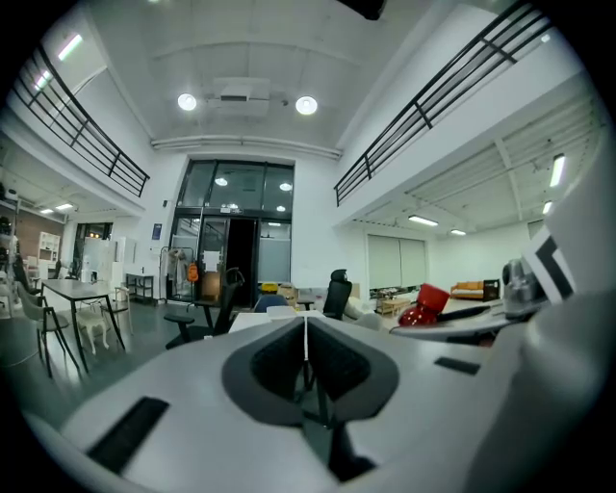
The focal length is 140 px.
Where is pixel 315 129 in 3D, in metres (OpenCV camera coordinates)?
(0.277, -3.673, 3.812)

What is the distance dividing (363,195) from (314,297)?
2.547 m

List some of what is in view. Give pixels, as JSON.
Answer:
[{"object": "bottle", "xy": [425, 305]}]

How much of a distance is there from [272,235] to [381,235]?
11.807ft

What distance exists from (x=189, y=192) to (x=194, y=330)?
13.854 ft

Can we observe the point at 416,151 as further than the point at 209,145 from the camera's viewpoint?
No

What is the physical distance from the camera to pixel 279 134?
12.340 ft

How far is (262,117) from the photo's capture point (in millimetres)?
3301

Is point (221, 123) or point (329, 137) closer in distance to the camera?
point (221, 123)

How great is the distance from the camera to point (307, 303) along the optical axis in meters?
1.860

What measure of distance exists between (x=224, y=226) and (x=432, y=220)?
18.068 feet

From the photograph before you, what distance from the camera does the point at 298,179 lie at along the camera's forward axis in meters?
4.176

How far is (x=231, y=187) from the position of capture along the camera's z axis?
3903 millimetres

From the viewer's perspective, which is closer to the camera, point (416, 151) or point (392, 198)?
point (416, 151)

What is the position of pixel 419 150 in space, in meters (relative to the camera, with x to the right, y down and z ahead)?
(1.558, -1.330, 1.486)

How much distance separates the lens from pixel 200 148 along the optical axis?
3.387 m

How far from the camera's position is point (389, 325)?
2.808m

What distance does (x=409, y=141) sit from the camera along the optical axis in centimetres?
184.8
